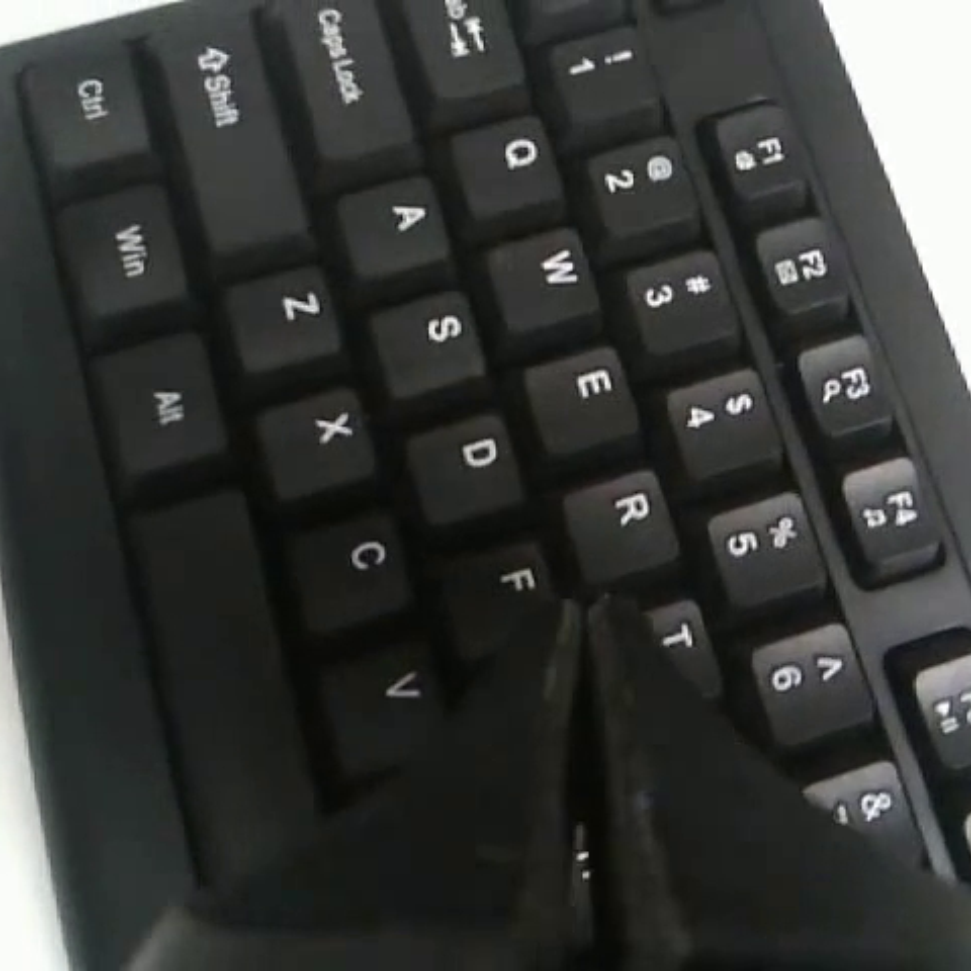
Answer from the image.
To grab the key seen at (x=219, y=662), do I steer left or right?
From what I can see, left.
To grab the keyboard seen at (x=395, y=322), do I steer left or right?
From what I can see, left.
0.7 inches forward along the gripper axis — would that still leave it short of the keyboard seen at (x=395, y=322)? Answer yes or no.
Yes
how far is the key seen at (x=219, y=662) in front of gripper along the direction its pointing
2 centimetres more.
